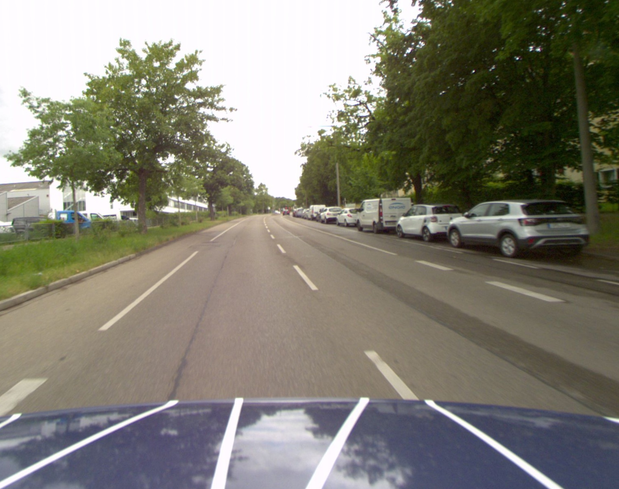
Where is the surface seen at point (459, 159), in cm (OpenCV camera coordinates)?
(685, -409, 1903)

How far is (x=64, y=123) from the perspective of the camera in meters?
11.0

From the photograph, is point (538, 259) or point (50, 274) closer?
point (50, 274)

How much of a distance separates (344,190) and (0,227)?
1776 inches

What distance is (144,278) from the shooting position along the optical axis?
9064 mm

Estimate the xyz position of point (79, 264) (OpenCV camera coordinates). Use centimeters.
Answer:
(-640, 58, 936)

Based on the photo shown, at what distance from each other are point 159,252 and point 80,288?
689cm

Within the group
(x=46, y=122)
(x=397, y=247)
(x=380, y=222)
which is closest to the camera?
(x=46, y=122)

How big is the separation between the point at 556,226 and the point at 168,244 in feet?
48.2

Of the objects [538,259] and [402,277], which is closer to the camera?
[402,277]

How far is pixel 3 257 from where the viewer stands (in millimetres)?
8476

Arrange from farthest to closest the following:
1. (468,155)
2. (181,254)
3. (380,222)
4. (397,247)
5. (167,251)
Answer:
(380,222), (468,155), (397,247), (167,251), (181,254)

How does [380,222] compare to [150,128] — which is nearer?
[150,128]

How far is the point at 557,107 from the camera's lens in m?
17.8

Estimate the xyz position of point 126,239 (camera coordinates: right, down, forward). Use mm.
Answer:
(-8601, -178, 16045)

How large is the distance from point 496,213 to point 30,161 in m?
14.5

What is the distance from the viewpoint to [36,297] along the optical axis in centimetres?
642

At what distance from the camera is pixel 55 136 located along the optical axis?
1071 centimetres

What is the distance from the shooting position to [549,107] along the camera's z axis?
1721 cm

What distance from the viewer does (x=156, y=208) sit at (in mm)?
44398

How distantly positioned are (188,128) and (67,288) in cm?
1327

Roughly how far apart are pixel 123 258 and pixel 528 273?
37.0 feet

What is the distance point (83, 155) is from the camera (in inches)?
427
